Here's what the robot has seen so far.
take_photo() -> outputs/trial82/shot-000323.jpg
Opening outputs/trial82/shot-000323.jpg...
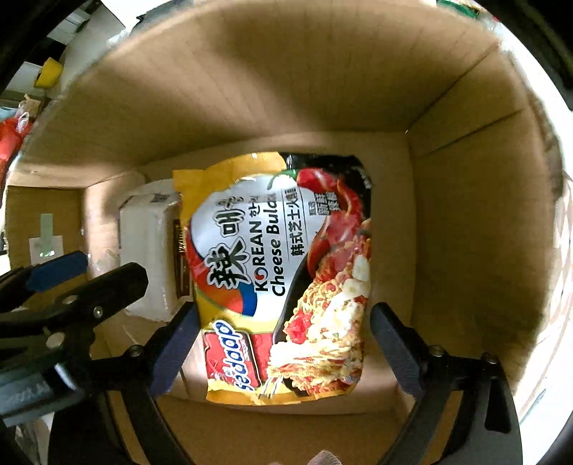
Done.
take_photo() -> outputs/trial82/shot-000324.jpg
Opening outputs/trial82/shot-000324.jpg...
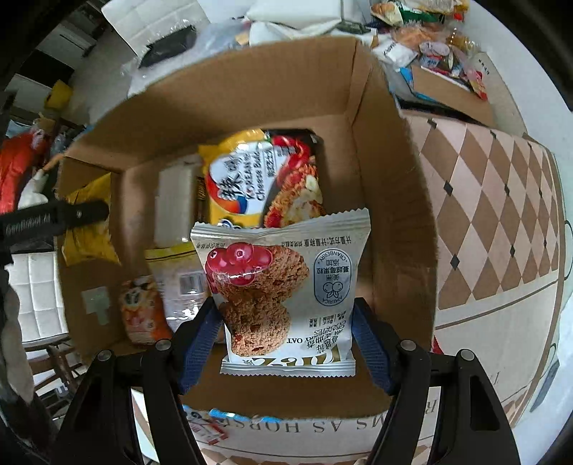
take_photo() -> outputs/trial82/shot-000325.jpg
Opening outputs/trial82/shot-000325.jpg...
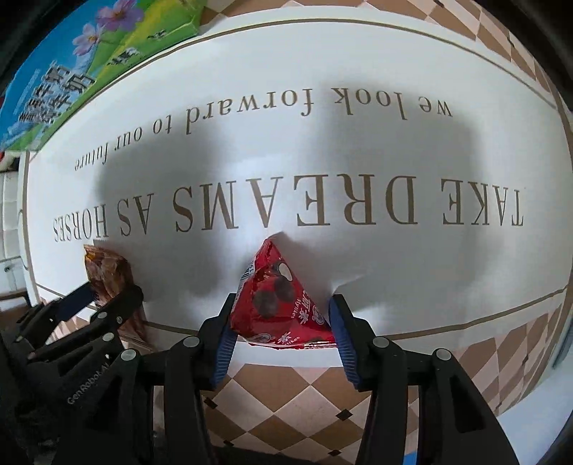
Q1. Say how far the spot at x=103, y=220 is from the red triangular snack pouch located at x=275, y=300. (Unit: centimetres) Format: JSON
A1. {"value_cm": 18.0}

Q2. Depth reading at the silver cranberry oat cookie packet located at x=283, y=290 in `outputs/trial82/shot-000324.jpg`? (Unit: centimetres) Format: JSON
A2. {"value_cm": 10.0}

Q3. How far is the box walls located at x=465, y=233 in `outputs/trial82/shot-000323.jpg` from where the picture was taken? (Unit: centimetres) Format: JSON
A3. {"value_cm": 8.7}

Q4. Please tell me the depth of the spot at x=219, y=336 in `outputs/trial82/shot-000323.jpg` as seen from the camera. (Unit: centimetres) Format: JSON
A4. {"value_cm": 12.8}

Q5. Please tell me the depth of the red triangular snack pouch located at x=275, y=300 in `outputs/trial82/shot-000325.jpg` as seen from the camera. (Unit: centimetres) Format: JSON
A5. {"value_cm": 9.3}

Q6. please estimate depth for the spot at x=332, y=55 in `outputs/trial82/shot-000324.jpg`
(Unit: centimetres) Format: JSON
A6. {"value_cm": 11.9}

